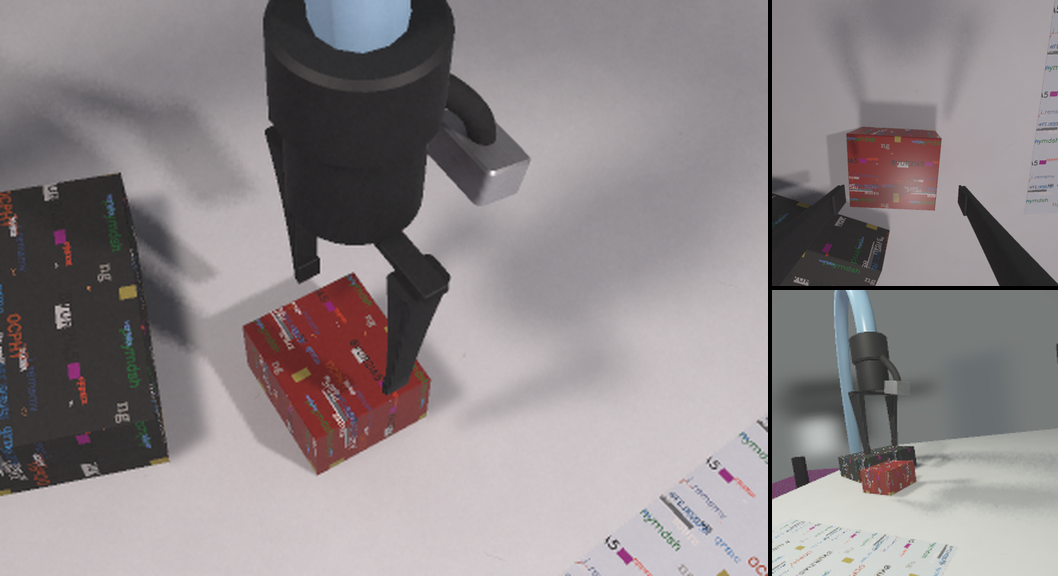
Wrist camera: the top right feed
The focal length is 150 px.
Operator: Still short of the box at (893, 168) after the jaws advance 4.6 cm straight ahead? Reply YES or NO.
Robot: NO
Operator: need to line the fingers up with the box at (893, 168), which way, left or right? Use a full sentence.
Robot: Aligning the TCP with the box at (893, 168) requires a shift to the left.
